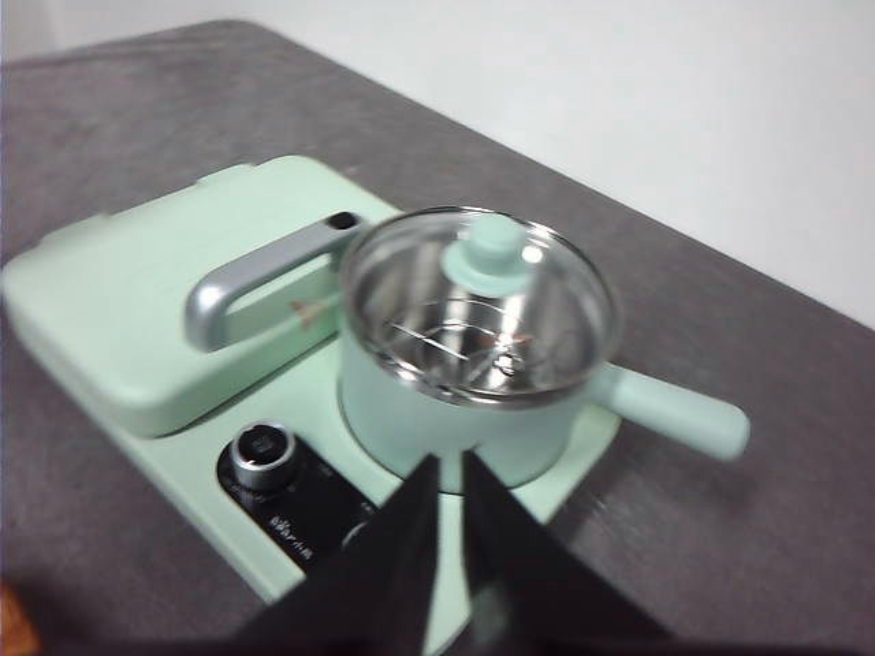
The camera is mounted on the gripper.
The axial distance from the jaws to the pot at (412, 412) is 0.17 meters.
The lateral correction needed for the pot at (412, 412) is to the left.
